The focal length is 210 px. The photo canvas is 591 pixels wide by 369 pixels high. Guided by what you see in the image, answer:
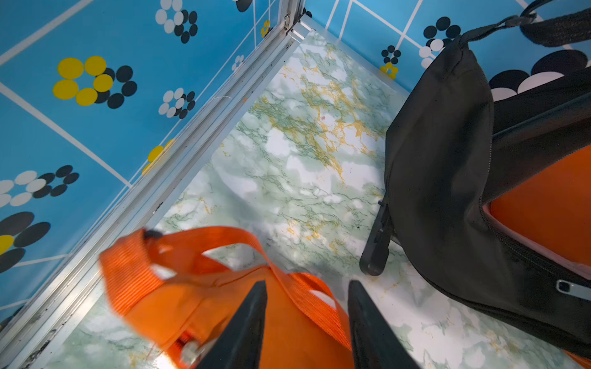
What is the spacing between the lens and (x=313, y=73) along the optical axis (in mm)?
385

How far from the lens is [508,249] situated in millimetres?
198

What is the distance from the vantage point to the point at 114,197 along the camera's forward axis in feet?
1.01

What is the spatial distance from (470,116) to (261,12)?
364 millimetres

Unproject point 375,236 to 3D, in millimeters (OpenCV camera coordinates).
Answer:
(126, 76, 330)

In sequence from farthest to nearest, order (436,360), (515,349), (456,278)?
(515,349)
(436,360)
(456,278)

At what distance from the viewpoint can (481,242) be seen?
8.21 inches

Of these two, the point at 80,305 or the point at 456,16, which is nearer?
the point at 80,305

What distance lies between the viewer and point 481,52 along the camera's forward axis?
1.077 feet

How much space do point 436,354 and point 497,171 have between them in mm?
284

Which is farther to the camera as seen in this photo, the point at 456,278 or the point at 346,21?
the point at 346,21

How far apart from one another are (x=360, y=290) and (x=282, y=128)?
0.991 feet

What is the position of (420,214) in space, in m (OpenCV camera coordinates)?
(0.166, 0.037, 0.276)

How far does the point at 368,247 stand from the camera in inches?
13.10

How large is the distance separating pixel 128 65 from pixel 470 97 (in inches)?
13.65

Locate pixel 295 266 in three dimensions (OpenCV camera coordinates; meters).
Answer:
(0.002, 0.111, 0.315)

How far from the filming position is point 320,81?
384mm

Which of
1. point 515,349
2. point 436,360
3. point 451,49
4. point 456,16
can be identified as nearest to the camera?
point 451,49

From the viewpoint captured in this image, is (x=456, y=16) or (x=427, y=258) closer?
(x=427, y=258)

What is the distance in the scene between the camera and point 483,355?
1.143 ft

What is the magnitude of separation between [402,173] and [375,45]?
0.28 meters

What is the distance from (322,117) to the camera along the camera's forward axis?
0.37 m

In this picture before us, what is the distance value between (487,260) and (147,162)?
0.45 meters
